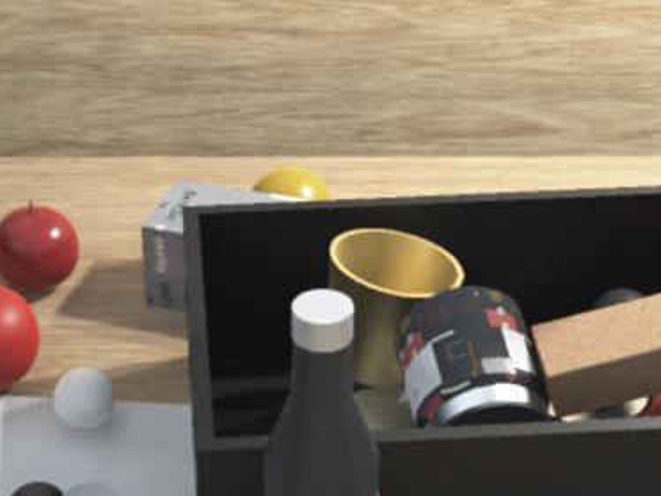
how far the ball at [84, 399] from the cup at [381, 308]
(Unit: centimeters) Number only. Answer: 20.2
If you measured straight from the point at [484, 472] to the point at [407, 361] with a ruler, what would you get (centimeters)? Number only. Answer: 11.6
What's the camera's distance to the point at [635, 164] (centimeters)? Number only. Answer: 148.6
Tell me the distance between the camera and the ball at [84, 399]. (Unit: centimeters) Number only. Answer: 115.4
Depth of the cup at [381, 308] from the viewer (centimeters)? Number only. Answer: 111.7
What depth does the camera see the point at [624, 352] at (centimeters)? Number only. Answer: 104.2
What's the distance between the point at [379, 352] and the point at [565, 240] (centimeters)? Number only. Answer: 16.6
